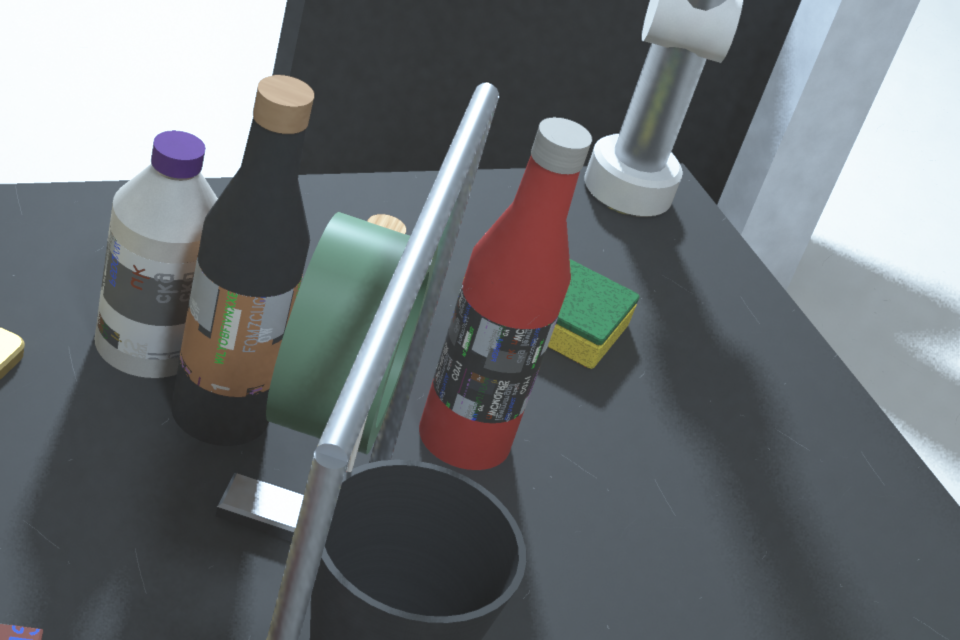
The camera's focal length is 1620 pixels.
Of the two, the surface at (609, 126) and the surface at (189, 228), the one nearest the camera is the surface at (189, 228).
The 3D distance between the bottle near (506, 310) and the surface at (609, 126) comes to 1421 mm.
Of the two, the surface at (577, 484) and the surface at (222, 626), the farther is the surface at (577, 484).
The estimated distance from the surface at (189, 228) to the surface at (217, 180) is 245 mm.
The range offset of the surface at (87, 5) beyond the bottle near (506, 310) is 1619 mm.
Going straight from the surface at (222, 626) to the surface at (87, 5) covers 1872 mm.
